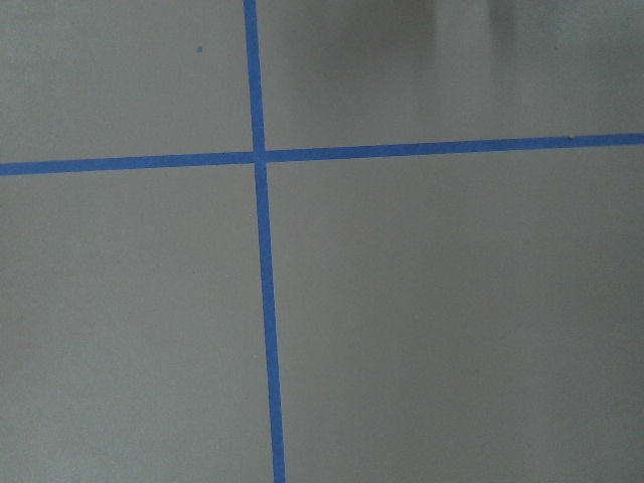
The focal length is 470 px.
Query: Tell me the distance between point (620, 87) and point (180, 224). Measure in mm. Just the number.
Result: 394
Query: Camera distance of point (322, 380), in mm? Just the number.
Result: 403
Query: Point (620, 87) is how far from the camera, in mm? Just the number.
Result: 401
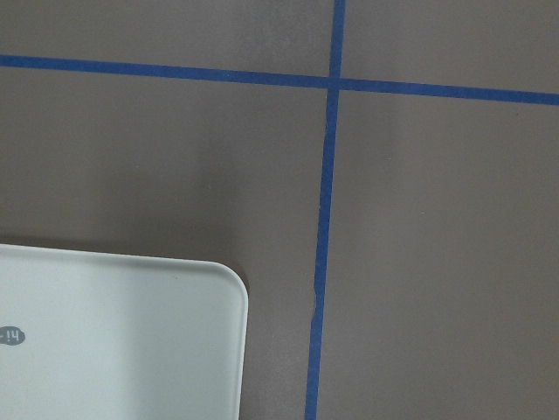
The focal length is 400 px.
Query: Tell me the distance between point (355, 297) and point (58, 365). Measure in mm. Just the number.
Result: 265
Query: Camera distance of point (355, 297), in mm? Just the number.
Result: 355
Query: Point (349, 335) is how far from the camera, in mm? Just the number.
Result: 355
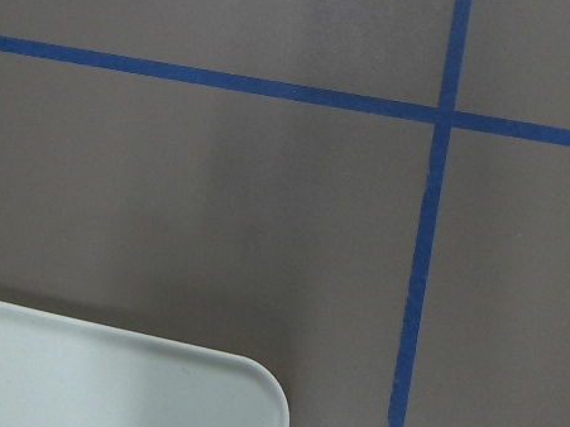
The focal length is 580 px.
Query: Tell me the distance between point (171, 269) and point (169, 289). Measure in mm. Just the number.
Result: 12
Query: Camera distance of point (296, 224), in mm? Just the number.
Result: 356
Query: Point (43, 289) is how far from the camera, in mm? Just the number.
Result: 360
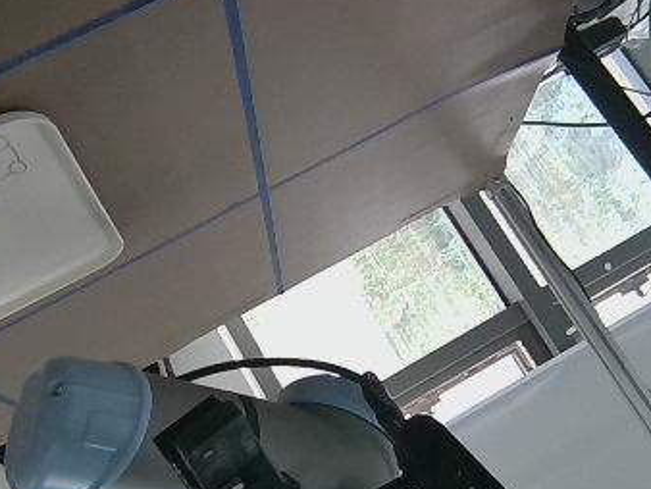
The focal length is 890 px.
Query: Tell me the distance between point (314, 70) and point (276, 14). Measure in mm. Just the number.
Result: 111
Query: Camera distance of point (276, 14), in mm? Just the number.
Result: 720
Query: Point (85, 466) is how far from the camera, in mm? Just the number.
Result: 437
